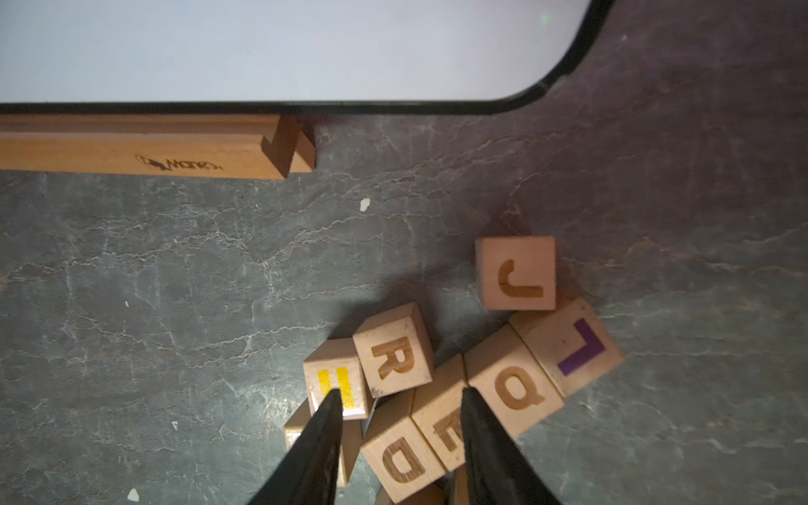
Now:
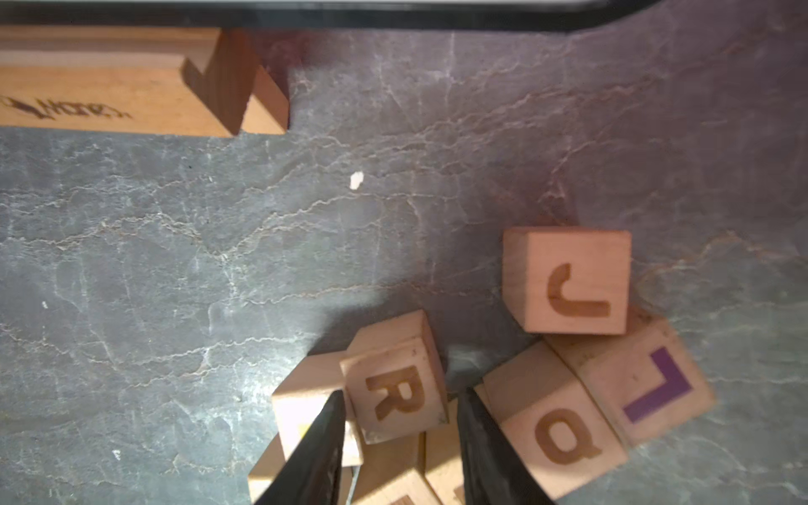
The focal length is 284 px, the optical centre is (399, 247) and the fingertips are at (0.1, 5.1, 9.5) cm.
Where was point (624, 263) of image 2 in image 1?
[551, 258]
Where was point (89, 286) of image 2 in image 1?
[161, 288]
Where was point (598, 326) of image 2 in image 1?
[536, 304]
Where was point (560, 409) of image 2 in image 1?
[512, 366]
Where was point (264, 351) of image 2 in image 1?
[294, 337]
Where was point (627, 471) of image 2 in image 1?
[582, 431]
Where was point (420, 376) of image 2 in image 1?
[410, 344]
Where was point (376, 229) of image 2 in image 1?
[379, 240]
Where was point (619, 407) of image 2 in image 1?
[554, 364]
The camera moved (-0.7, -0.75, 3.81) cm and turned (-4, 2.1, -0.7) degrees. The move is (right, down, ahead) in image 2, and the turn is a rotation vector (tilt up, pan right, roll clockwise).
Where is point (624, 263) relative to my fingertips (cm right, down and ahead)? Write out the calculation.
In image 1: (551, 258)
Lens distortion: small
With the camera's turn undone = (551, 258) rotated by (4, -2.1, 0.7) degrees = (538, 240)
Disparity in x = 538 - 624 = -86 px
Pixels from centre = 538 - 399 = 139 px
Depth = (focal length * move right - pixels from centre * move ahead) / disparity = (284 * (-0.7) - 139 * 3.81) / (-86) = (-198.8 - 529.59) / (-86) = -728.39 / (-86) = 8.5 cm
Right of the camera = (x - centre x) * depth / focal length = (624 - 399) * 8.5 / 284 = 6.7 cm
Down from the camera = (y - centre y) * depth / focal length = (263 - 247) * 8.5 / 284 = 0.5 cm
Offset = (right, down, depth) - fingertips = (6.7, 0.5, 8.5) - (0.1, 5.1, 9.5) = (6.6, -4.6, -1.0) cm
Would the fingertips close on that exact spot? no
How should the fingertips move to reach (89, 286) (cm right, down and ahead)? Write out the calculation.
In image 1: (161, 288)
Lens distortion: small
With the camera's turn undone = (161, 288) rotated by (4, -2.1, 0.7) degrees = (144, 266)
Disparity in x = 144 - 89 = 55 px
Pixels from centre = 144 - 399 = -255 px
Depth = (focal length * move right - pixels from centre * move ahead) / disparity = (284 * (-0.7) - (-255) * 3.81) / 55 = (-198.8 - (-971.55)) / 55 = 772.75 / 55 = 14.1 cm
Right of the camera ~ -15.5 cm
Down from the camera ~ 1.8 cm
Offset = (right, down, depth) - fingertips = (-15.5, 1.8, 14.1) - (0.1, 5.1, 9.5) = (-15.6, -3.3, 4.6) cm
Would the fingertips close on that exact spot? no
